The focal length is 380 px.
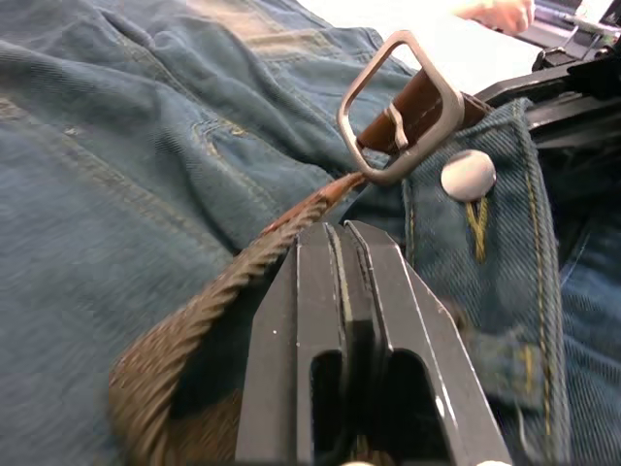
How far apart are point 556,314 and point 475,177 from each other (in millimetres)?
43

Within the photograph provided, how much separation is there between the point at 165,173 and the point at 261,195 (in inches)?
1.66

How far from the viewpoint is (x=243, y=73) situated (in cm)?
24.3

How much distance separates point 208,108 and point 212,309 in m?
0.158

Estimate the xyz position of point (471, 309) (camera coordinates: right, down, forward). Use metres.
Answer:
(0.039, 0.020, 0.094)

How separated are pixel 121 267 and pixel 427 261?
0.313 ft

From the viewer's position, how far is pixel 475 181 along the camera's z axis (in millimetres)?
106

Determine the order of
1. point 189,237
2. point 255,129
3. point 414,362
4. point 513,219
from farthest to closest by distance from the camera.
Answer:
point 255,129
point 189,237
point 513,219
point 414,362

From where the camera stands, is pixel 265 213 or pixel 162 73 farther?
pixel 162 73

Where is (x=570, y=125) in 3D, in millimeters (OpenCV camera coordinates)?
(78, -32, 116)

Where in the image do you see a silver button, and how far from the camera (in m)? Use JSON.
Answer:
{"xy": [468, 175], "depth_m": 0.108}

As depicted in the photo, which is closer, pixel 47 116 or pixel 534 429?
pixel 534 429

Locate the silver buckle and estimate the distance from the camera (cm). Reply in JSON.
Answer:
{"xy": [398, 108], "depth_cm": 11.0}

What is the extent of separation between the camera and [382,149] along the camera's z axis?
11.4cm

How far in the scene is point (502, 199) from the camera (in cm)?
10.0

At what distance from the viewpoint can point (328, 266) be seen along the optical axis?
0.230 ft

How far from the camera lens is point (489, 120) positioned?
0.109 m

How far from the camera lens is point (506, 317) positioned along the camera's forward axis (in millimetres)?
85

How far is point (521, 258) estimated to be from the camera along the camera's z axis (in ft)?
0.294

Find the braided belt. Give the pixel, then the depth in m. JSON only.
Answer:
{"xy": [195, 331], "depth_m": 0.079}
